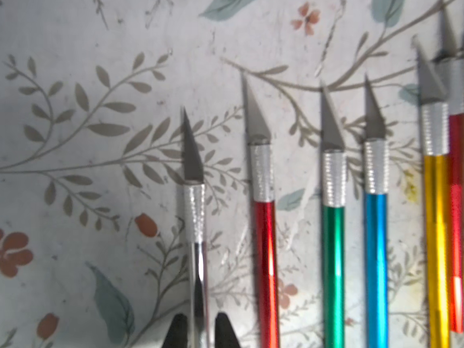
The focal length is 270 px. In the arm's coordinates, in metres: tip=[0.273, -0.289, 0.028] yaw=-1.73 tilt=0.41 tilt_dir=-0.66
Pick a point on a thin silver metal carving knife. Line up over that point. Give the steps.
Thin silver metal carving knife: pixel (198, 249)
Going straight down, the gripper lands at: (192, 310)
Error right in the image ≈ 0.003 m
Error up in the image ≈ 0.022 m
Image right, in the arm's axes = (cos(yaw), sin(yaw)) = (cos(-1.73), sin(-1.73)) = (-0.159, -0.987)
Image up, in the arm's axes = (-sin(yaw), cos(yaw)) = (0.987, -0.159)
Move = error right * image right + error up * image up = 0.003 * (-0.159, -0.987) + 0.022 * (0.987, -0.159) = (0.021, -0.006) m
New position = tip + move = (0.273, -0.289) + (0.021, -0.006) = (0.294, -0.295) m
Distance to move = sqrt(0.021^2 + (-0.006)^2) = 0.022 m
Already lined up (within 0.02 m)? 0.022 >= 0.02, so no
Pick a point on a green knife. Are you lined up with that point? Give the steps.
Green knife: pixel (334, 267)
Going straight down, the gripper lands at: (192, 310)
Error right in the image ≈ 0.057 m
Error up in the image ≈ 0.013 m
Image right, in the arm's axes = (cos(yaw), sin(yaw)) = (cos(-1.73), sin(-1.73)) = (-0.159, -0.987)
Image up, in the arm's axes = (-sin(yaw), cos(yaw)) = (0.987, -0.159)
Move = error right * image right + error up * image up = 0.057 * (-0.159, -0.987) + 0.013 * (0.987, -0.159) = (0.004, -0.058) m
New position = tip + move = (0.273, -0.289) + (0.004, -0.058) = (0.277, -0.347) m
Distance to move = sqrt(0.004^2 + (-0.058)^2) = 0.058 m
Lined up (within 0.02 m)? 0.058 >= 0.02, so no
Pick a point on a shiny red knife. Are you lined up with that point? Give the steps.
Shiny red knife: pixel (265, 267)
Going straight down, the gripper lands at: (192, 310)
Error right in the image ≈ 0.027 m
Error up in the image ≈ 0.015 m
Image right, in the arm's axes = (cos(yaw), sin(yaw)) = (cos(-1.73), sin(-1.73)) = (-0.159, -0.987)
Image up, in the arm's axes = (-sin(yaw), cos(yaw)) = (0.987, -0.159)
Move = error right * image right + error up * image up = 0.027 * (-0.159, -0.987) + 0.015 * (0.987, -0.159) = (0.011, -0.029) m
New position = tip + move = (0.273, -0.289) + (0.011, -0.029) = (0.284, -0.318) m
Distance to move = sqrt(0.011^2 + (-0.029)^2) = 0.031 m
Lined up (within 0.02 m)? 0.031 >= 0.02, so no
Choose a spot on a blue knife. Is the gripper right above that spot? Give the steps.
Blue knife: pixel (377, 267)
Going straight down, the gripper lands at: (192, 310)
Error right in the image ≈ 0.077 m
Error up in the image ≈ 0.011 m
Image right, in the arm's axes = (cos(yaw), sin(yaw)) = (cos(-1.73), sin(-1.73)) = (-0.159, -0.987)
Image up, in the arm's axes = (-sin(yaw), cos(yaw)) = (0.987, -0.159)
Move = error right * image right + error up * image up = 0.077 * (-0.159, -0.987) + 0.011 * (0.987, -0.159) = (-0.001, -0.078) m
New position = tip + move = (0.273, -0.289) + (-0.001, -0.078) = (0.272, -0.367) m
Distance to move = sqrt((-0.001)^2 + (-0.078)^2) = 0.078 m
Lined up (within 0.02 m)? 0.078 >= 0.02, so no
